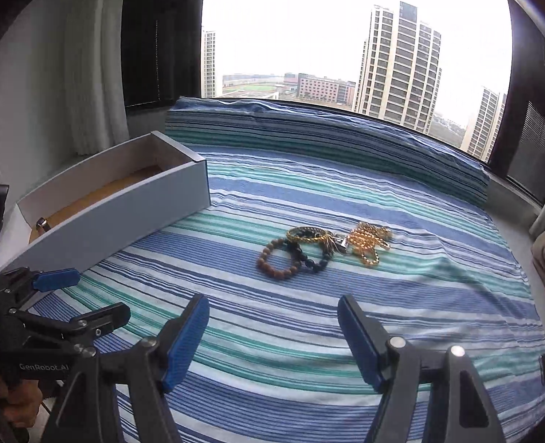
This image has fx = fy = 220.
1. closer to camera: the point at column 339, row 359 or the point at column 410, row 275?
point at column 339, row 359
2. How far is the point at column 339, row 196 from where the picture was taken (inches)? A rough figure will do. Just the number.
19
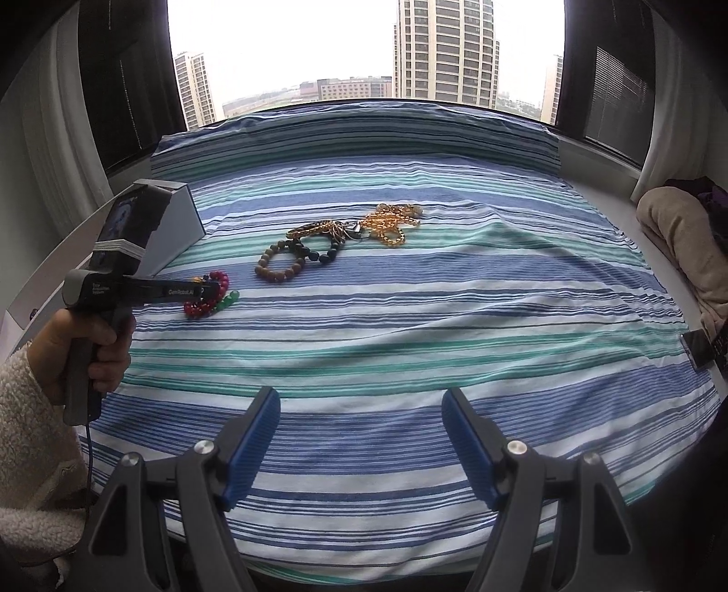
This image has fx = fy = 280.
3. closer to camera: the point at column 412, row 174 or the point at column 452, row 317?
point at column 452, row 317
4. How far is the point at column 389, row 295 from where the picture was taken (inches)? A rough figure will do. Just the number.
12
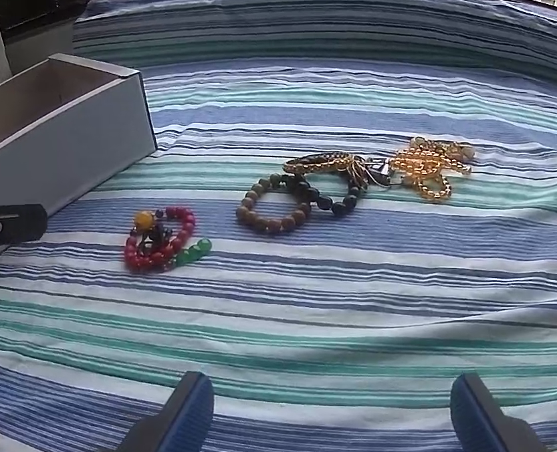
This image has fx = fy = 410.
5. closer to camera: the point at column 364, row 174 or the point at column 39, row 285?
point at column 39, row 285
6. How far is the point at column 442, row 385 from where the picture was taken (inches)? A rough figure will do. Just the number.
9
